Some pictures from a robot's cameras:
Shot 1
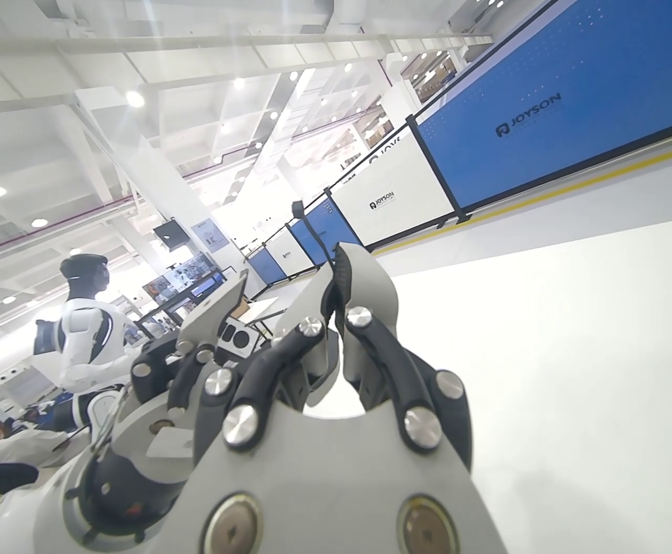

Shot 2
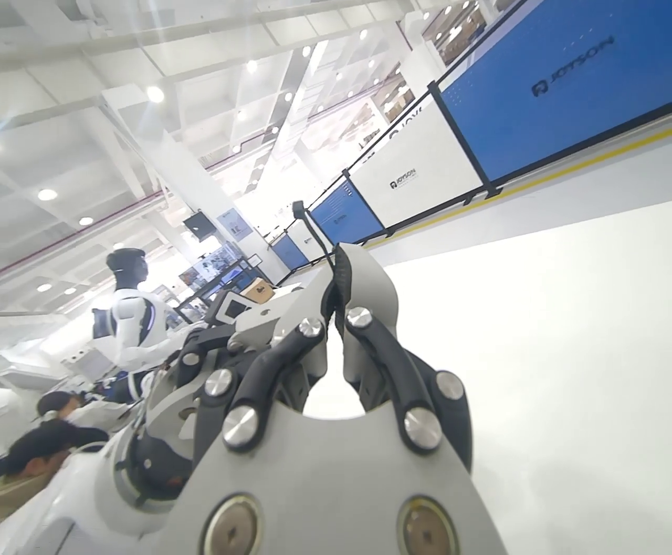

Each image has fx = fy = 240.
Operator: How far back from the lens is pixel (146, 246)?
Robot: about 4.61 m
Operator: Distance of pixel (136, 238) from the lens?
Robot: about 4.56 m
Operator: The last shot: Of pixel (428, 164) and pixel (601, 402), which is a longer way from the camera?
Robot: pixel (428, 164)
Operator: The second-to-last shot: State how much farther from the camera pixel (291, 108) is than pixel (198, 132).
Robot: about 0.95 m
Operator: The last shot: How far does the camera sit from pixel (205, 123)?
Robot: about 3.90 m
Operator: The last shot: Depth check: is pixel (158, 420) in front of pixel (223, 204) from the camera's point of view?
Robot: yes
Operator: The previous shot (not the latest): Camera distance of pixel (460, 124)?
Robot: about 2.01 m
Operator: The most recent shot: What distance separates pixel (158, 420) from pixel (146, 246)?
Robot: about 5.97 m
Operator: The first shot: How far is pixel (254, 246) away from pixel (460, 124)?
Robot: about 4.25 m
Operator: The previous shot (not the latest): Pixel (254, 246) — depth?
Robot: about 4.90 m
